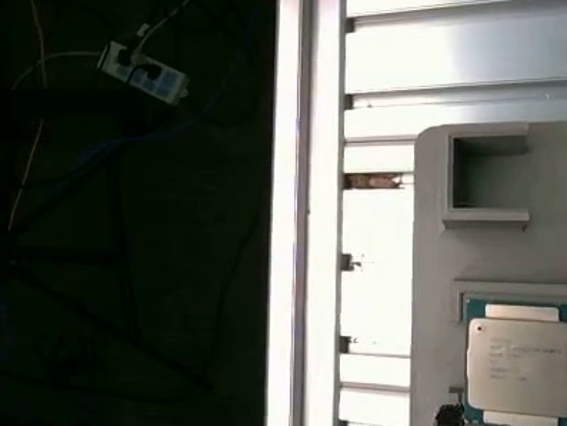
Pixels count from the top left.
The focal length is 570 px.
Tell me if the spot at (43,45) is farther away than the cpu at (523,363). yes
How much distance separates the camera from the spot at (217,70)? I'd say 49.4 inches.
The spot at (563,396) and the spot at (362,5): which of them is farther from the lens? The spot at (362,5).
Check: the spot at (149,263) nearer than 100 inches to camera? yes
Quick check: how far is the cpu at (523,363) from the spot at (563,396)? 0.7 inches or so.
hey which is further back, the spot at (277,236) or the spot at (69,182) The spot at (69,182), by depth.
